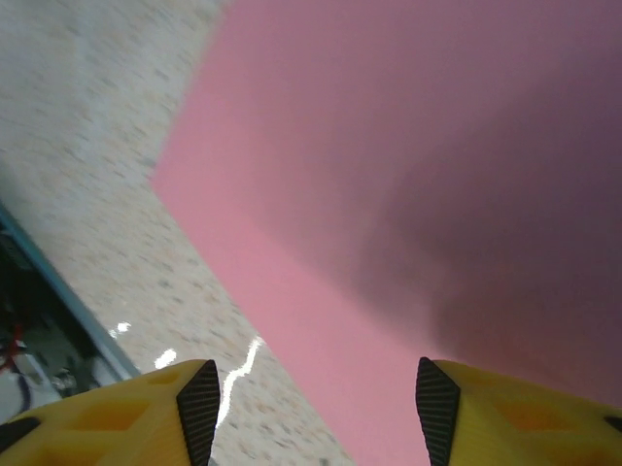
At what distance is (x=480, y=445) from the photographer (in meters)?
0.060

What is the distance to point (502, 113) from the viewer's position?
81 millimetres

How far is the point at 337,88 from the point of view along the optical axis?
0.330 feet

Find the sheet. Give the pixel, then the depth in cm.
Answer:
(389, 146), 9.7 cm

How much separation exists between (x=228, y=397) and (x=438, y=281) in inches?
4.46

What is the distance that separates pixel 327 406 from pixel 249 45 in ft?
0.396

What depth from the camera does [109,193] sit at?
17.9 cm

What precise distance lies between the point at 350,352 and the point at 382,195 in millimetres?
52

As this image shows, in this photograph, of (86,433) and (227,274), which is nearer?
(86,433)

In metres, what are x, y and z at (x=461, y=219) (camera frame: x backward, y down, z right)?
(-0.091, -0.004, 0.036)

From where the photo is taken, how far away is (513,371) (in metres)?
0.093

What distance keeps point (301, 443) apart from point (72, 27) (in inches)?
7.77

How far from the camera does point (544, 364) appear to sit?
89mm

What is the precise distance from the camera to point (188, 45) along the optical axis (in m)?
0.127

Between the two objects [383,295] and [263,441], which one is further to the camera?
[263,441]

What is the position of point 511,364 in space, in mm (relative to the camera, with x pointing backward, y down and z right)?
(-93, 32, 49)

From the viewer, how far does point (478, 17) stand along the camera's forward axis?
0.079m

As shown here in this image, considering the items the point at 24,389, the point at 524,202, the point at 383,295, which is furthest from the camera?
the point at 24,389
